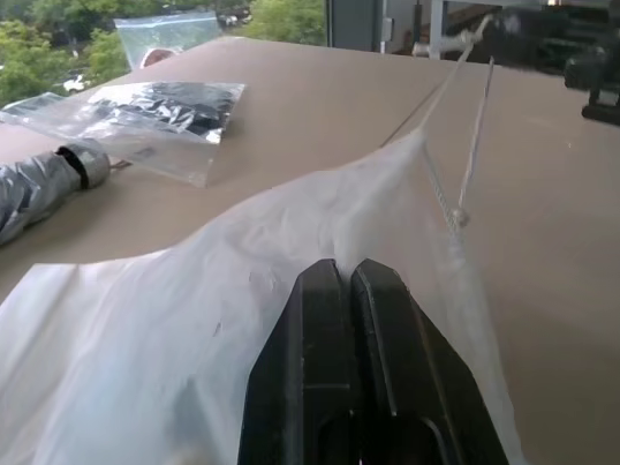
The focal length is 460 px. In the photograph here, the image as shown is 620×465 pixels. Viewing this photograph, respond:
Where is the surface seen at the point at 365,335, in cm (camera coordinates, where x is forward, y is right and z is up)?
(6.9, 0.8, -1.5)

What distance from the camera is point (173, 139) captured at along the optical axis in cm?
39.1

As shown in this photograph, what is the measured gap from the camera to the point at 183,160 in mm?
390

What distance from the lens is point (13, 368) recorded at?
207 mm

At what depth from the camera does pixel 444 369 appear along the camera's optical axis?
0.063 m

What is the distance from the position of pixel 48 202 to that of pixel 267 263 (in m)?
0.263

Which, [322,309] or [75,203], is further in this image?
[75,203]

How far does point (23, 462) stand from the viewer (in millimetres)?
172

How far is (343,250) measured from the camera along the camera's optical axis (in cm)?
9.6

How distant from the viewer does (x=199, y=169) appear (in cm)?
38.1

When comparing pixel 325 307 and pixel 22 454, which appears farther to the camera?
pixel 22 454

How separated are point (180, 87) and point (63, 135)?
132 mm

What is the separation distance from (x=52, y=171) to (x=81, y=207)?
37 mm

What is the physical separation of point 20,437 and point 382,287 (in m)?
0.183

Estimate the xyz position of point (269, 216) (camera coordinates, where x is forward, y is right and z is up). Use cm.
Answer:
(13.3, -1.2, 0.5)

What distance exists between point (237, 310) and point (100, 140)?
316mm

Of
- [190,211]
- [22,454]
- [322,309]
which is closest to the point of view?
[322,309]

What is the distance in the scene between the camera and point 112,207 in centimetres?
34.6

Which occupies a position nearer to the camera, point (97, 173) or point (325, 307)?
point (325, 307)

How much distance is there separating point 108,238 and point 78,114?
0.702ft

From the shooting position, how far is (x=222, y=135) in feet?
1.403

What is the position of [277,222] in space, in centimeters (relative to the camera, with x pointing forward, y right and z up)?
(12.8, -0.9, 0.3)

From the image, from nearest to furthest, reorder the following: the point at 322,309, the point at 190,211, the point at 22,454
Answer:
the point at 322,309 → the point at 22,454 → the point at 190,211
